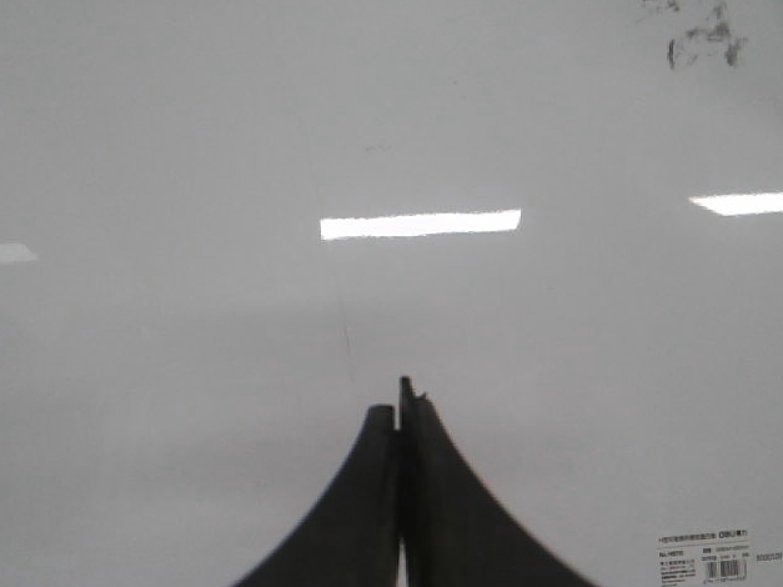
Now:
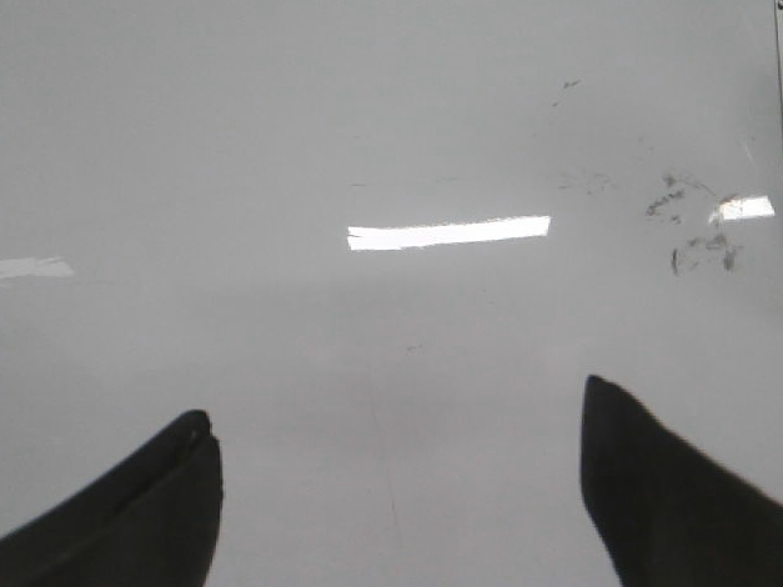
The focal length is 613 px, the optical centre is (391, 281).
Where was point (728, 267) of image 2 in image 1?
[731, 63]
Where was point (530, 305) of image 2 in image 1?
[507, 103]
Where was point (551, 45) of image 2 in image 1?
out of view
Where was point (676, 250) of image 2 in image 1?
[673, 41]
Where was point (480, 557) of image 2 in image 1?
[445, 394]
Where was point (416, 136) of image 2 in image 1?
out of view
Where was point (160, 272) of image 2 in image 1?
[73, 57]
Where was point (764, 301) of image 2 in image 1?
[770, 102]
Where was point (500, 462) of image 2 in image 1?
[470, 285]
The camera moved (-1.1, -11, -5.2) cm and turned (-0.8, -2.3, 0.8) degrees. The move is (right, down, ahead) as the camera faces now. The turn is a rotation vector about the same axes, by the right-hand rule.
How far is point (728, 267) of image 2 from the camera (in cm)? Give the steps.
Same point in image 1: (731, 63)
Lens distortion: small
Without the rotation = (731, 63) rotated by (0.8, 2.3, -0.8) degrees = (763, 43)
Parallax in y = 43 - 267 = -224 px
Pixels from centre = 43 - 281 = -238 px
Depth = (focal length * move down - pixels from centre * move ahead) / parallax = (613 * (-11) - (-238) * (-5.2)) / (-224) = (-6743 - 1237.6) / (-224) = -7980.6 / (-224) = 35.6 cm
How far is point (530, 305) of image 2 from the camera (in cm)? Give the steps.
Same point in image 1: (507, 103)
Lens distortion: small
Without the rotation = (507, 103) rotated by (0.8, 2.3, -0.8) degrees = (531, 90)
Parallax in y = 90 - 305 = -215 px
Pixels from centre = 90 - 281 = -191 px
Depth = (focal length * move down - pixels from centre * move ahead) / parallax = (613 * (-11) - (-191) * (-5.2)) / (-215) = (-6743 - 993.2) / (-215) = -7736.2 / (-215) = 36.0 cm
